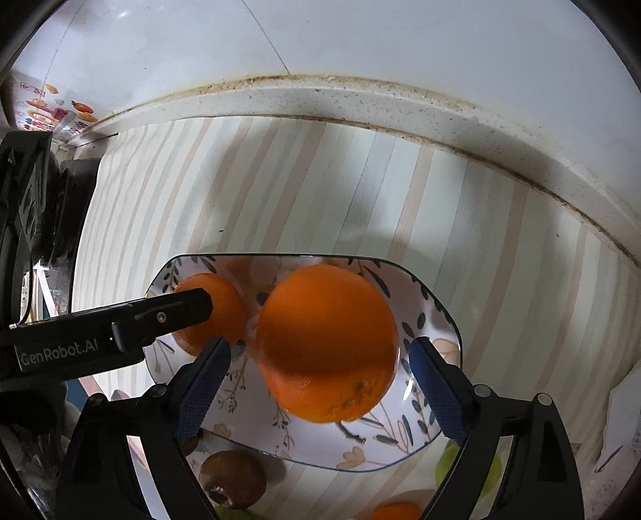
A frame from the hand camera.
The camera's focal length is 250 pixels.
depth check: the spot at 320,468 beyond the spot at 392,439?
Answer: Yes.
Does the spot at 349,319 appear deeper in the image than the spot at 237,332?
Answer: No.
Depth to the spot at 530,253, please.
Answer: 14.0cm.
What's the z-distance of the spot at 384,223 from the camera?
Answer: 17.4cm.
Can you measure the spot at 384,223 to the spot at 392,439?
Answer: 16.0cm.
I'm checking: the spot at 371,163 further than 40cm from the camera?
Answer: No.
